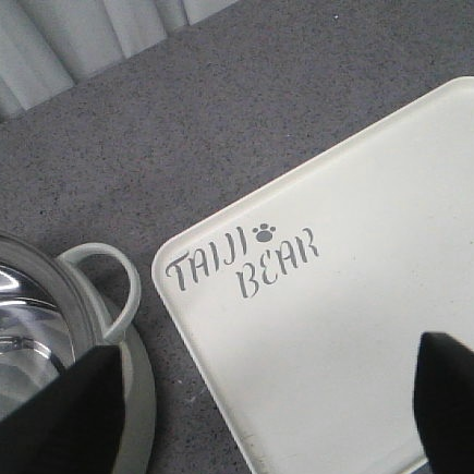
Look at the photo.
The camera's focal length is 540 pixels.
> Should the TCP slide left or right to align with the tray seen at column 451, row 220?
right
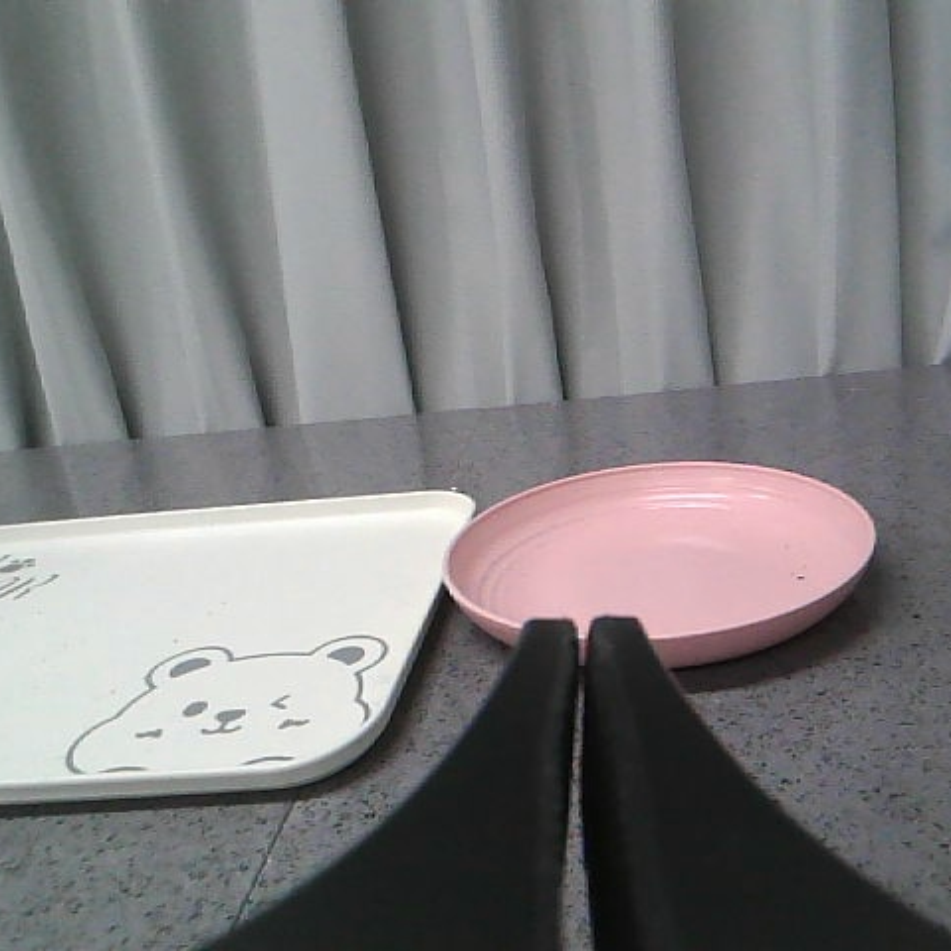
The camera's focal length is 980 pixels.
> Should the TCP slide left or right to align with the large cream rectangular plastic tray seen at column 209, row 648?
left
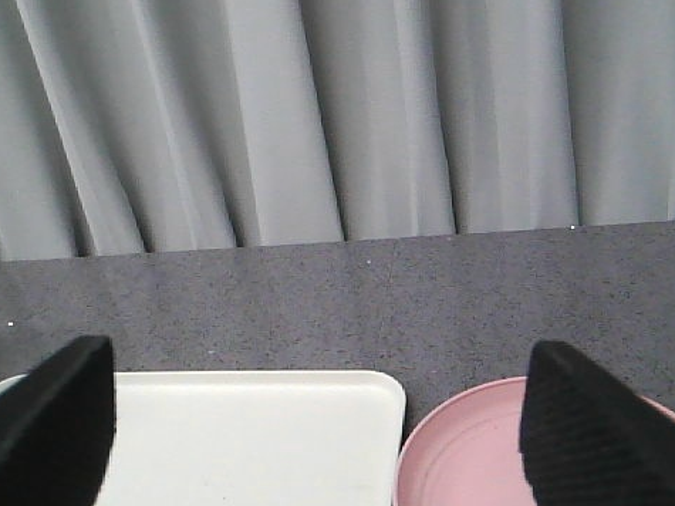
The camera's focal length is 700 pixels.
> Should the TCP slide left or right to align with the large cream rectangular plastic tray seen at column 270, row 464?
left
